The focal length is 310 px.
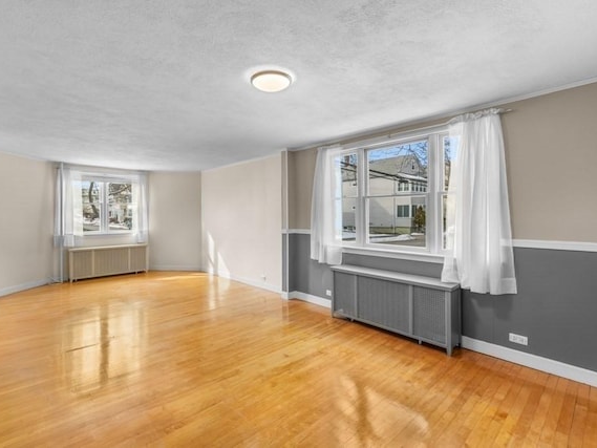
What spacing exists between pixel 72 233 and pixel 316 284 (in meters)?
5.26

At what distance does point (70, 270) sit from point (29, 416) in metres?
4.96

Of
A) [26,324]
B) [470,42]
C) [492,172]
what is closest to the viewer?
[470,42]

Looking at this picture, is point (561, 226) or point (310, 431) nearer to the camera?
point (310, 431)

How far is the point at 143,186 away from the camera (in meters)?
7.30

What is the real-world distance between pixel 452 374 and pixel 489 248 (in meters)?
1.22

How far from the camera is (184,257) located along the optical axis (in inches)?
302

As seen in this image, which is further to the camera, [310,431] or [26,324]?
[26,324]

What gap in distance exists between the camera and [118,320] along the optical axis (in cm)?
402

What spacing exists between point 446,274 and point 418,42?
7.47 ft

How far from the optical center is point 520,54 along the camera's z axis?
2177 millimetres

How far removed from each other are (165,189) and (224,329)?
5028mm

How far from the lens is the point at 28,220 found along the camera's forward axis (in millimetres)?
5638

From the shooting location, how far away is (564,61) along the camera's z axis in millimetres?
2298

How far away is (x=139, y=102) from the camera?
2.92 m

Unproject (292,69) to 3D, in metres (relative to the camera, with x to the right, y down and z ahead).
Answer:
(-0.05, -1.17, 2.33)

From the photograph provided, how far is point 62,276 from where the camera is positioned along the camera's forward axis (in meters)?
6.15

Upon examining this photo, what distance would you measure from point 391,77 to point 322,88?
1.89 feet

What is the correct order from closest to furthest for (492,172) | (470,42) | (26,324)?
(470,42), (492,172), (26,324)

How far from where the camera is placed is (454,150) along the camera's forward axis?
331cm

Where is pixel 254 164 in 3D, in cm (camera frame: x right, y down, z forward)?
(-87, -117, 595)

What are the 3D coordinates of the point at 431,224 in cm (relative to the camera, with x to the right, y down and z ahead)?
(155, 0, 363)

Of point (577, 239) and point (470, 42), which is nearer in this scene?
point (470, 42)
